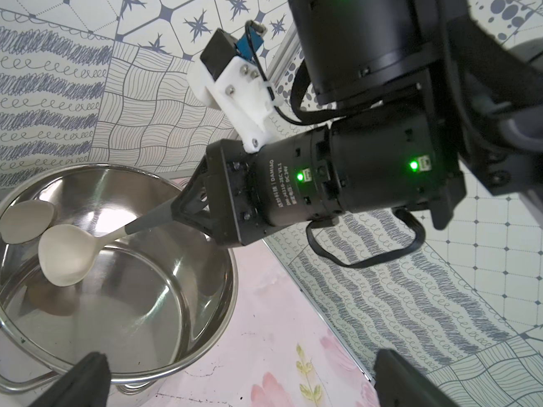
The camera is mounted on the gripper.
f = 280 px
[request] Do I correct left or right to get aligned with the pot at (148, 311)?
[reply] left
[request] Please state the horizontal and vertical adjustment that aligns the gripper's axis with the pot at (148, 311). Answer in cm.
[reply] 15.0 centimeters left, 25.3 centimeters down
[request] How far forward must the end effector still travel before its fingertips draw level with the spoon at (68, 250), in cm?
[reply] around 25.3 centimeters
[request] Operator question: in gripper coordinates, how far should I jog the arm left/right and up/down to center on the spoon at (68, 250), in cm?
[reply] 23.6 centimeters left, 13.2 centimeters down
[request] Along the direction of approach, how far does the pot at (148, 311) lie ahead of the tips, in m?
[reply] around 0.269 meters
